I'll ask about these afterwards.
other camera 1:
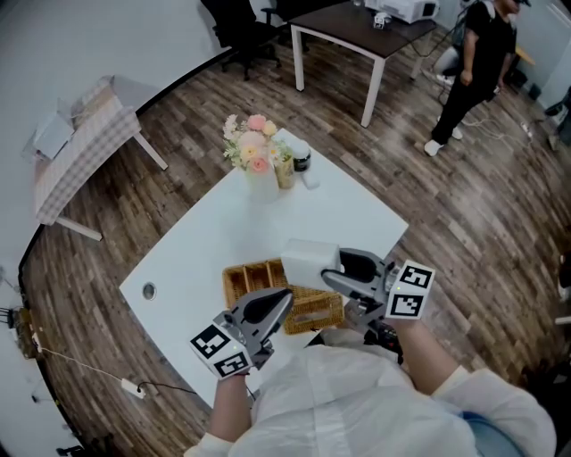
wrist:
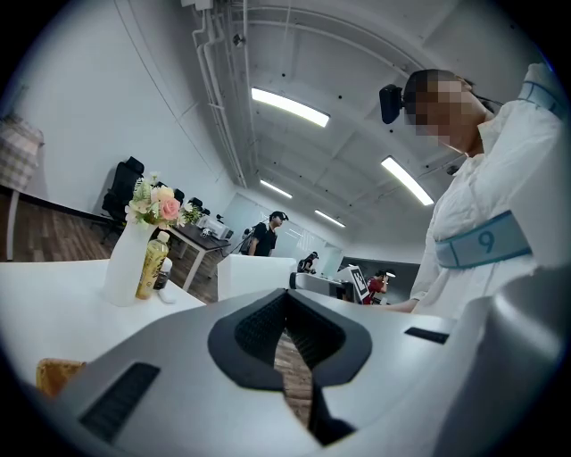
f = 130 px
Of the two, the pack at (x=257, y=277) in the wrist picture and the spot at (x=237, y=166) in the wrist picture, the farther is the spot at (x=237, y=166) in the wrist picture.
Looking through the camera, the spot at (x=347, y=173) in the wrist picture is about 3.3 m away.
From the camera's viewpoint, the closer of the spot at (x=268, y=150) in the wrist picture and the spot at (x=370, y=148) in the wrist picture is the spot at (x=370, y=148) in the wrist picture.
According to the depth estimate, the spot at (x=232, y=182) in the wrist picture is 5.2 m from the camera.
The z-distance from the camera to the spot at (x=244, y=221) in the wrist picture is 5.2 m.
